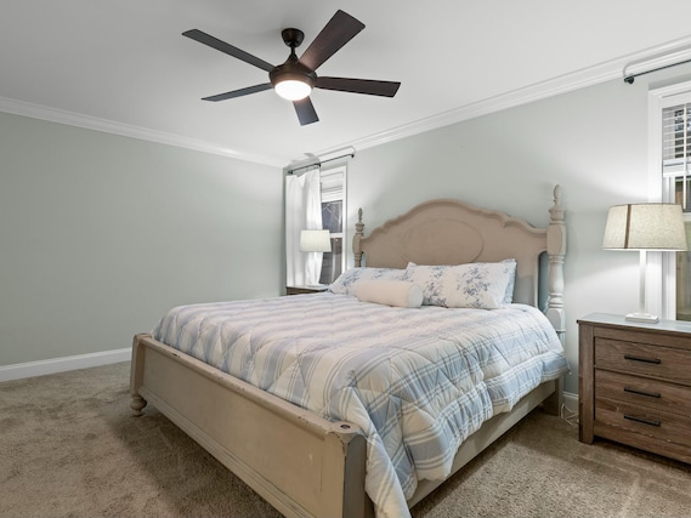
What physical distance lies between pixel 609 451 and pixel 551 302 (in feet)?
3.20

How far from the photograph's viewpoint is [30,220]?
324 centimetres

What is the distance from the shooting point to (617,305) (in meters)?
2.60

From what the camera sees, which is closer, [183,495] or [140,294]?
[183,495]

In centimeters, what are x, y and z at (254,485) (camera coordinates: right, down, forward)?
(-36, 89, 147)

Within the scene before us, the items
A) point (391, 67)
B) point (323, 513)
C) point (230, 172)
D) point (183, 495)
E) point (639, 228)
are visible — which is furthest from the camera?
point (230, 172)

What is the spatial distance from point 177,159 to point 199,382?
305cm

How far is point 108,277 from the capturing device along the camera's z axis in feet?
12.0

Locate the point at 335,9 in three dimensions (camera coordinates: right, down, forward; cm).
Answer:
(-5, -133, 201)

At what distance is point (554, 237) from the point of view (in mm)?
2725

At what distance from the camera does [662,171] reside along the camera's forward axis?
2.47 metres

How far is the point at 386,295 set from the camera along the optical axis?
281 cm

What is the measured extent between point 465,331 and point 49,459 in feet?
7.34

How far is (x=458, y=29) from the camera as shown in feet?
7.19

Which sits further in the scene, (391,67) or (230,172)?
(230,172)

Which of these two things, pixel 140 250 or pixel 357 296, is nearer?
pixel 357 296

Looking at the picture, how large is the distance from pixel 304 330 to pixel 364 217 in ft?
8.45

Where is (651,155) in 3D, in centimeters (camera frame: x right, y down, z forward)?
(196, -66, 249)

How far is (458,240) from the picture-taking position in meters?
3.29

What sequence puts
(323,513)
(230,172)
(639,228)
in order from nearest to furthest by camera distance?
1. (323,513)
2. (639,228)
3. (230,172)

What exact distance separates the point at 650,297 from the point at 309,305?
7.31 ft

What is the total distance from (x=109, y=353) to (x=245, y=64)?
3.00 metres

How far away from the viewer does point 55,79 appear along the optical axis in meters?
2.73
